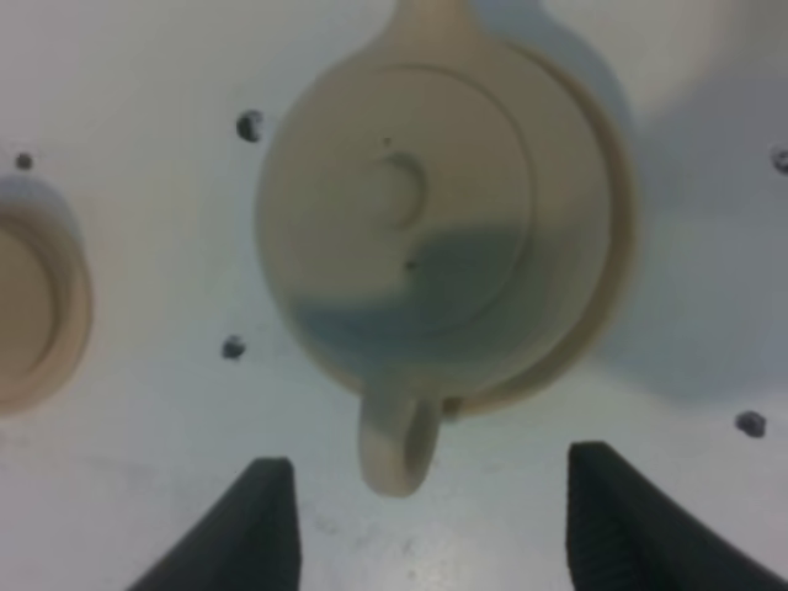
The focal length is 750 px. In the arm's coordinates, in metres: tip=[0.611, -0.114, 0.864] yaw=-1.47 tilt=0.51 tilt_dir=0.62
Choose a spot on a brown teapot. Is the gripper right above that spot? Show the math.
Brown teapot: at (419, 209)
Spot straight below the gripper: (488, 413)
Offset right in the image ≈ -0.006 m
Offset up in the image ≈ 0.050 m
Image right, in the arm's axes = (cos(yaw), sin(yaw)) = (cos(-1.47), sin(-1.47)) = (0.101, -0.995)
Image up, in the arm's axes = (-sin(yaw), cos(yaw)) = (0.995, 0.101)
Move = offset right × image right + offset up × image up = -0.006 × (0.101, -0.995) + 0.050 × (0.995, 0.101) = (0.049, 0.011) m
New position = tip + move = (0.611, -0.114) + (0.049, 0.011) = (0.660, -0.103) m
Length of the move = √(0.049² + 0.011²) = 0.050 m
Lined up (within 0.02 m)? 0.050 ≥ 0.02, so no
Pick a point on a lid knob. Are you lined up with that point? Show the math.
Lid knob: at (397, 190)
Spot straight below the gripper: (488, 413)
Offset right in the image ≈ -0.011 m
Offset up in the image ≈ 0.054 m
Image right, in the arm's axes = (cos(yaw), sin(yaw)) = (cos(-1.47), sin(-1.47)) = (0.101, -0.995)
Image up, in the arm's axes = (-sin(yaw), cos(yaw)) = (0.995, 0.101)
Move = offset right × image right + offset up × image up = -0.011 × (0.101, -0.995) + 0.054 × (0.995, 0.101) = (0.053, 0.016) m
New position = tip + move = (0.611, -0.114) + (0.053, 0.016) = (0.664, -0.098) m
Length of the move = √(0.053² + 0.016²) = 0.055 m
Lined up (within 0.02 m)? 0.055 ≥ 0.02, so no
